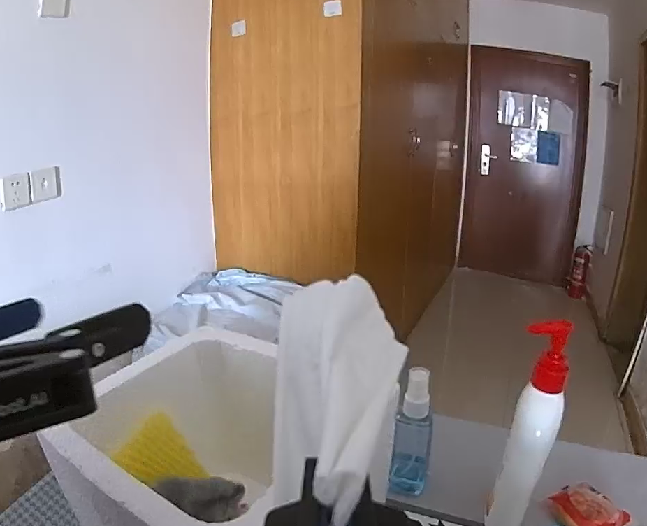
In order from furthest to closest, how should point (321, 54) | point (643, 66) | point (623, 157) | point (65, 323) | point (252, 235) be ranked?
point (623, 157), point (643, 66), point (252, 235), point (321, 54), point (65, 323)

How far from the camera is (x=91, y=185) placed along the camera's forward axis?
1.102m

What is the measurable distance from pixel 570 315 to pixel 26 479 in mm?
3263

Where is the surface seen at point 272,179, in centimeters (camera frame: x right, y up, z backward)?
(-17.5, 29.7, -148.1)

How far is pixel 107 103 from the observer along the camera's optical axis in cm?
110.0

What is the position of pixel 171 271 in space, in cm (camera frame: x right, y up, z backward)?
(-53.4, -1.2, -145.2)

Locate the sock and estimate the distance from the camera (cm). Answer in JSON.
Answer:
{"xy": [201, 496], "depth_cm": 27.2}

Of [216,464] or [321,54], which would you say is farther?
[321,54]

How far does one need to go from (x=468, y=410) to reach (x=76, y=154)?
174.5cm

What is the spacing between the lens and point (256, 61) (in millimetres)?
1387

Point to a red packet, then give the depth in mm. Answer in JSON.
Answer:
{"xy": [589, 506], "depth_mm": 292}

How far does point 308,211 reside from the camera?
1.457 meters

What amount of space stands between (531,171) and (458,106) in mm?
874

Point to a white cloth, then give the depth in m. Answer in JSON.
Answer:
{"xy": [334, 373], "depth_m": 0.121}

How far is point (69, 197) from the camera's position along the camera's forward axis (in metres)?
1.037

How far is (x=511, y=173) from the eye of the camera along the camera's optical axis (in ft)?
10.991

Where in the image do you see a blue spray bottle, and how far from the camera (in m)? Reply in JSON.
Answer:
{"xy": [411, 436], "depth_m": 0.346}

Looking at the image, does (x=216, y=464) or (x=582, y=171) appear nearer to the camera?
(x=216, y=464)

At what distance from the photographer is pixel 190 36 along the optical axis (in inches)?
52.76

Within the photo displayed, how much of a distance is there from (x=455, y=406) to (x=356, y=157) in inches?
44.09

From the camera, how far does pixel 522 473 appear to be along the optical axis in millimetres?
275
